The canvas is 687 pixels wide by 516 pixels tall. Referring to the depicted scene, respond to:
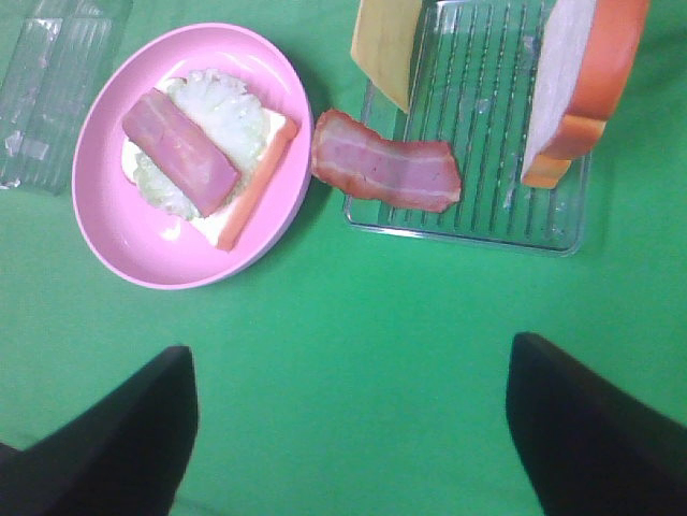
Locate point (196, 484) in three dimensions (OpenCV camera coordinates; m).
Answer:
(-0.103, 0.171, 0.378)

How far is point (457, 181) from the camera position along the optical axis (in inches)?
13.94

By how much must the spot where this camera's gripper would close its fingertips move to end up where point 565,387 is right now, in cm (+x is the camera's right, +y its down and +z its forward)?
(3.8, -0.6, -2.6)

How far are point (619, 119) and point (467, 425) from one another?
207 millimetres

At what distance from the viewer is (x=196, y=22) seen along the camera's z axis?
0.468 metres

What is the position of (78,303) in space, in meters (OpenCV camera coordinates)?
(-0.218, 0.053, 0.447)

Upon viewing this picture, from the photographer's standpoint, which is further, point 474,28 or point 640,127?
point 474,28

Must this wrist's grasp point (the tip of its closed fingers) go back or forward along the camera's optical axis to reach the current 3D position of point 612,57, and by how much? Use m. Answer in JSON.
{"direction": "forward", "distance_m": 0.099}

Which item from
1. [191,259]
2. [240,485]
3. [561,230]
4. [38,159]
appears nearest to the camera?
[561,230]

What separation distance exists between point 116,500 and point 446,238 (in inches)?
11.40

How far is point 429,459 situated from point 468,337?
0.077m

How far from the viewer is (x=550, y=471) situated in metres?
0.100

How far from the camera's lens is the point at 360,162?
0.326m

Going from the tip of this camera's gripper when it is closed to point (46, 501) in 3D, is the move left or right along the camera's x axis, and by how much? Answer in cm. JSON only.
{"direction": "left", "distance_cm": 3.5}

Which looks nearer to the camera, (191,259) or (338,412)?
(338,412)

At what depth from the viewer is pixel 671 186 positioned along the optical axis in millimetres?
313

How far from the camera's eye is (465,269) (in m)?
0.344

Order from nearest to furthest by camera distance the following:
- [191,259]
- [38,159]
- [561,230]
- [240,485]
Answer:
[561,230], [240,485], [191,259], [38,159]

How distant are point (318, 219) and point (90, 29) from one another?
304 millimetres

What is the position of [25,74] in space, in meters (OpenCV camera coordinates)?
(-0.307, -0.158, 0.522)

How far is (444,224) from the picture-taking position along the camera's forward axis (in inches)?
13.89

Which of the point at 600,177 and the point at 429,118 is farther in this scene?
the point at 429,118

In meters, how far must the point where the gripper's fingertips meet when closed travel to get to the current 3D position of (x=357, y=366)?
0.241

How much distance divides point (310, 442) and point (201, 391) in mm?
92

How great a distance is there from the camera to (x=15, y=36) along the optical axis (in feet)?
1.769

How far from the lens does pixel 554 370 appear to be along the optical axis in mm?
99

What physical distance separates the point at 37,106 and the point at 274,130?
0.271m
